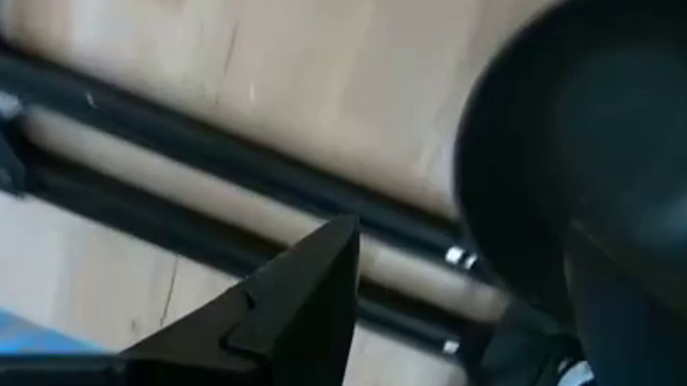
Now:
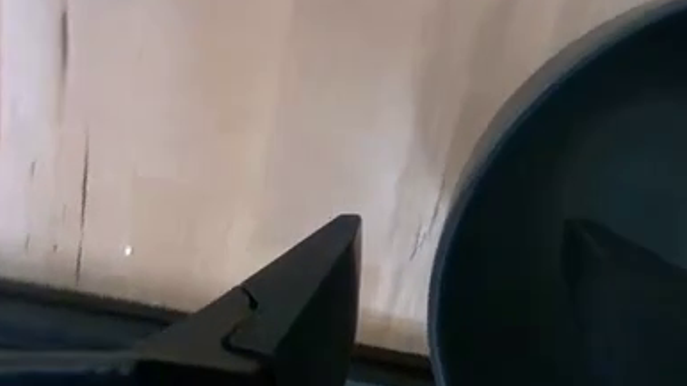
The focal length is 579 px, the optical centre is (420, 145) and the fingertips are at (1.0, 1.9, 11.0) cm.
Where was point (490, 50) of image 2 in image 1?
out of view
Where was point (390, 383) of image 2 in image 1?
[423, 224]
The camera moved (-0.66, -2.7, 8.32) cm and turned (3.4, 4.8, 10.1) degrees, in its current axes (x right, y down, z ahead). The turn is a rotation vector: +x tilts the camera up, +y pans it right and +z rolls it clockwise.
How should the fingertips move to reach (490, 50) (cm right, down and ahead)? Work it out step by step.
Match in image 1: out of view, so can't triangulate
Depth by eye ~ 18.8 cm
Right of the camera = (x - centre x) * depth / focal length = (490 - 420) * 18.8 / 579 = 2.3 cm
Down from the camera = (y - centre y) * depth / focal length = (50 - 145) * 18.8 / 579 = -3.1 cm
From the fingertips = (right, down, depth) - fingertips = (2.3, -3.1, 18.8) - (1.0, 1.9, 11.0) = (1.3, -5.0, 7.8) cm
Between the fingers? no
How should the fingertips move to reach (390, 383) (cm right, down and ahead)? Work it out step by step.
Match in image 1: (423, 224)
Lens distortion: small
Corrected for the turn = (423, 224) rotated by (-3.4, -4.8, -10.1) degrees = (391, 262)
Disparity in y = 262 - 383 = -121 px
Pixels from centre = 262 - 145 = 117 px
Depth = (focal length * move down - pixels from centre * move ahead) / disparity = (579 * (-2.7) - 117 * 8.32) / (-121) = (-1563.3 - 973.44) / (-121) = -2536.74 / (-121) = 21.0 cm
Right of the camera = (x - centre x) * depth / focal length = (390 - 420) * 21.0 / 579 = -1.1 cm
Down from the camera = (y - centre y) * depth / focal length = (383 - 145) * 21.0 / 579 = 8.6 cm
From the fingertips = (right, down, depth) - fingertips = (-1.1, 8.6, 21.0) - (1.0, 1.9, 11.0) = (-2.1, 6.7, 10.0) cm
Between the fingers? no
